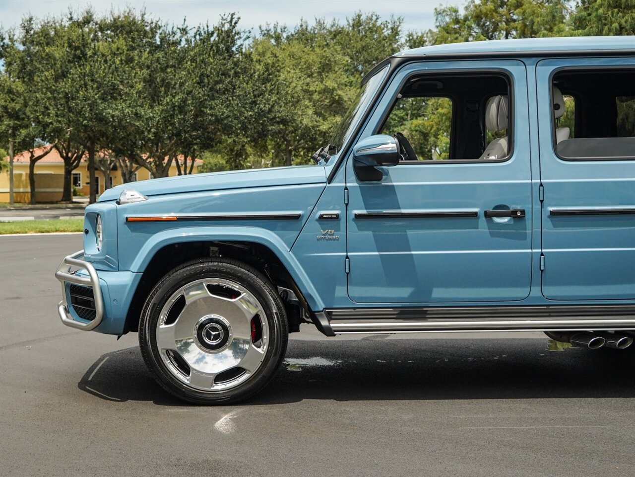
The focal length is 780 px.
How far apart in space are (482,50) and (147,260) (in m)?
2.50

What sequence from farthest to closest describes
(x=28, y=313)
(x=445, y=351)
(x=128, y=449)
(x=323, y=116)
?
(x=323, y=116) > (x=28, y=313) > (x=445, y=351) > (x=128, y=449)

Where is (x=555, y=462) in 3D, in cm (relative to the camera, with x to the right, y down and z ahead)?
(119, 112, 390)

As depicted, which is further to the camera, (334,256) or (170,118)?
(170,118)

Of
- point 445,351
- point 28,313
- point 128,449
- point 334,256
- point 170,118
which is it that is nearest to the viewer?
point 128,449

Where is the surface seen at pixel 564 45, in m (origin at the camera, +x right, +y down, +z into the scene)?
(1.58, -1.23, 5.00)

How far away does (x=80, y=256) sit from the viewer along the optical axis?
5312 millimetres

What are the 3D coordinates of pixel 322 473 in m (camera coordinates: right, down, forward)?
(0.02, 1.13, 3.77)

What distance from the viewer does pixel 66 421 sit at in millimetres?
4676

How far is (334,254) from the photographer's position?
16.2ft

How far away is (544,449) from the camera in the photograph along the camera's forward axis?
4.10 meters

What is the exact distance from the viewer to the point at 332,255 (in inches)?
194

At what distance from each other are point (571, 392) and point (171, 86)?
105ft

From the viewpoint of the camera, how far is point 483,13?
33594 mm

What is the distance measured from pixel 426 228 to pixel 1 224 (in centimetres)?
2348

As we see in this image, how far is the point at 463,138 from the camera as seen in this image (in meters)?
5.80

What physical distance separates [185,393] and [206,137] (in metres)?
32.1

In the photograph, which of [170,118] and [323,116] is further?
[323,116]

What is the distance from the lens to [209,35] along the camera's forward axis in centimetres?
3653

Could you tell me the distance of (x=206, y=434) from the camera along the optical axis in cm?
439

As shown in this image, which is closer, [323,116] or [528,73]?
[528,73]

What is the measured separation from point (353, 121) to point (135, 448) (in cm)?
244

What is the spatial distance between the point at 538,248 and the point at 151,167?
37.0 m
